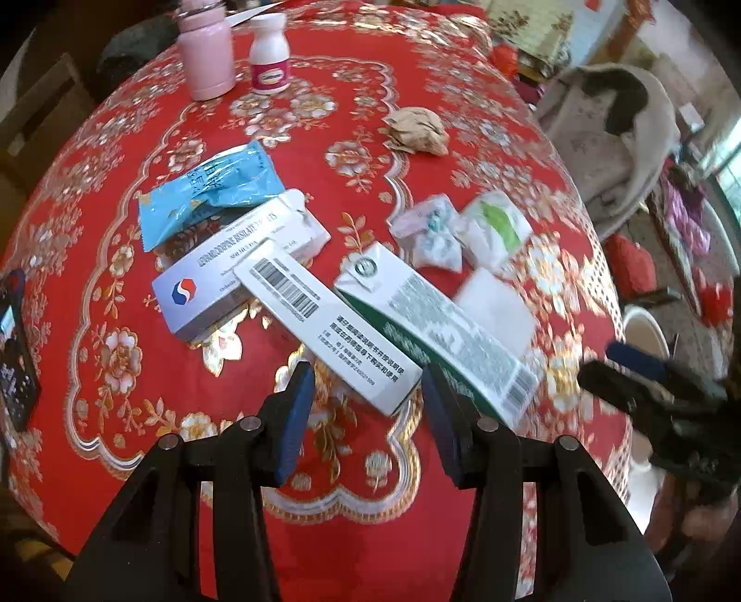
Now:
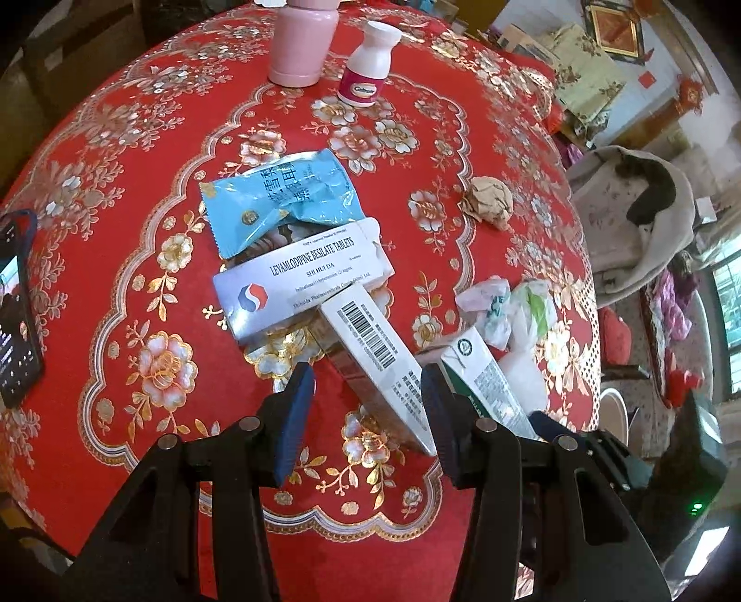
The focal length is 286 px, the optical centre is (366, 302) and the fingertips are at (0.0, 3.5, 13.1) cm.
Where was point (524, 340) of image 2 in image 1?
[488, 256]
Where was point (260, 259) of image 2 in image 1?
[189, 254]
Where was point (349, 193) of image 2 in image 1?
[267, 170]
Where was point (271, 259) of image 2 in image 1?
[199, 252]
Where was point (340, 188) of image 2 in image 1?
[256, 168]
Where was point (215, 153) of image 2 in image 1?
[148, 173]
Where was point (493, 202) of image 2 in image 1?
[417, 128]
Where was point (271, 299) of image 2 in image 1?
[199, 289]
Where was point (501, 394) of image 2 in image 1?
[438, 314]
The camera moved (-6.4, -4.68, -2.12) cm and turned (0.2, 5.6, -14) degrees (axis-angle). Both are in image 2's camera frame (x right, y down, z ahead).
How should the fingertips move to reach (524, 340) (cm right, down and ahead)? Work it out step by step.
In image 1: (488, 256)
Lens distortion: too large to triangulate
Depth ≈ 22.3 cm
Right of the camera ≈ 13.9 cm
Down from the camera ≈ 3.3 cm
From the fingertips = (right, down, depth) - fingertips = (13.9, 3.3, 22.3) - (0.0, 3.5, 13.1) = (13.9, -0.2, 9.2) cm
Would closing now pinch that exact spot? no
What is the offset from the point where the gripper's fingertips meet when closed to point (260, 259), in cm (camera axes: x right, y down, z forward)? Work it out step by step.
In image 1: (189, 254)
Lens distortion: too large to triangulate
Depth ≈ 16.9 cm
Right of the camera ≈ -6.7 cm
Down from the camera ≈ -2.7 cm
From the fingertips = (right, down, depth) - fingertips = (-6.7, -2.7, 16.9) - (0.0, 3.5, 13.1) = (-6.7, -6.2, 3.8) cm
Would closing now pinch that exact spot? no
